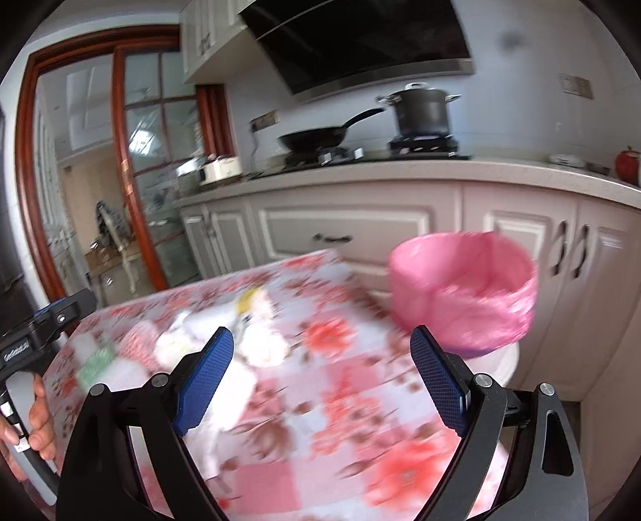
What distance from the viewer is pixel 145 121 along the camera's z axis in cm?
113.9

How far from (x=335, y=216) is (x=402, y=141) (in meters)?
0.329

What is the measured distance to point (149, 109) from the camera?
1.129 metres

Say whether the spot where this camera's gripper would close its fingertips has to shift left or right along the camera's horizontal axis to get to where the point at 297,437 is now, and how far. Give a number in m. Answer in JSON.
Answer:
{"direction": "left", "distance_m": 0.025}

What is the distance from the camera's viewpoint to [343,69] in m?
0.844

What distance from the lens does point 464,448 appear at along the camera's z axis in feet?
0.138

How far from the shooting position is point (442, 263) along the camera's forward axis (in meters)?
0.442

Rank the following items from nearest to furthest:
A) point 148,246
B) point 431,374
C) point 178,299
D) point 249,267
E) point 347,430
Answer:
point 431,374
point 347,430
point 178,299
point 249,267
point 148,246

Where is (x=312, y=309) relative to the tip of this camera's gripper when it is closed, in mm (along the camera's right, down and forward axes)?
(-17, 37, 271)

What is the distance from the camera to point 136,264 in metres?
2.317

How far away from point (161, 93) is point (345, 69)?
133.4cm

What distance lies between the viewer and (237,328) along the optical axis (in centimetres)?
30.7

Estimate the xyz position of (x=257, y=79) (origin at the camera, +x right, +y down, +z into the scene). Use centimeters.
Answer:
(-42.4, -122.5, 125.1)

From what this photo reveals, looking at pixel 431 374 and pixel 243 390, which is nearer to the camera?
pixel 431 374

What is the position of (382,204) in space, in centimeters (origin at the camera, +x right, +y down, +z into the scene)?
(15.4, -15.2, 60.2)

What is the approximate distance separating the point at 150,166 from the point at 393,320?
1.736 metres

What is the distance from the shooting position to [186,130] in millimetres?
1421

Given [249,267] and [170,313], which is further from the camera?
[249,267]

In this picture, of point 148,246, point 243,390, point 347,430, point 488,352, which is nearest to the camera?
point 347,430

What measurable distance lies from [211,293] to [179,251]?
1.337 meters

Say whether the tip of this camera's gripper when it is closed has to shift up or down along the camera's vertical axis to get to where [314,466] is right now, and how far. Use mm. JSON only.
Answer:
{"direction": "down", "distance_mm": 143}

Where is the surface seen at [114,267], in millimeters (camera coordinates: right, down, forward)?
(-3886, 56, 3421)

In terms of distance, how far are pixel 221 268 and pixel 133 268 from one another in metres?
1.901

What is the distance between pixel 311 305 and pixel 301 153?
750mm

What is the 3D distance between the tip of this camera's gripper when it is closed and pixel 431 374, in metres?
0.061

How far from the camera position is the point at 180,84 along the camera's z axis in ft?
4.072

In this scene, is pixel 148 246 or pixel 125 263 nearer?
pixel 148 246
